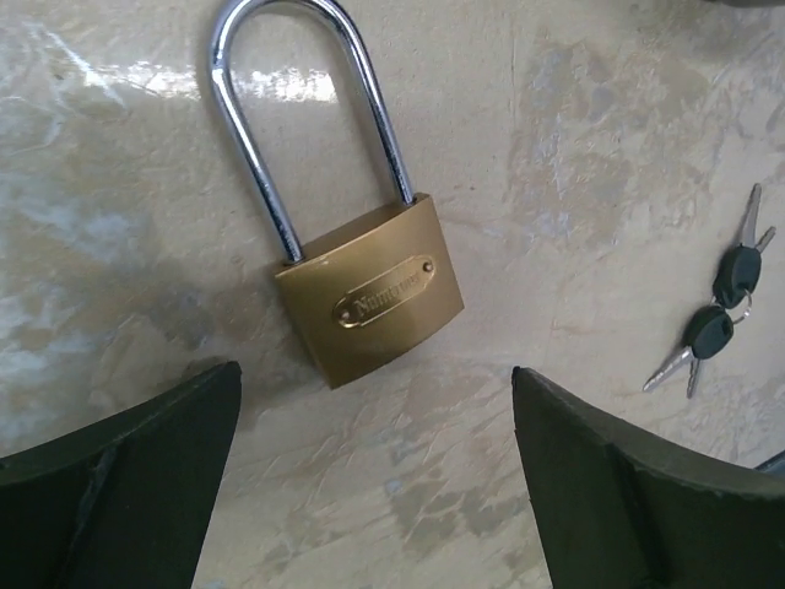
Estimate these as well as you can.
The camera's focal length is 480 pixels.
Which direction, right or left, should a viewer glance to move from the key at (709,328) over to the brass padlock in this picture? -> left
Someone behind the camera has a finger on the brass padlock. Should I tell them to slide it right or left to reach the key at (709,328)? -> right
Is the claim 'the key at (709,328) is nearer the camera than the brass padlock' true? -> no
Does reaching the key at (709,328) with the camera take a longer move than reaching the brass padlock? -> yes
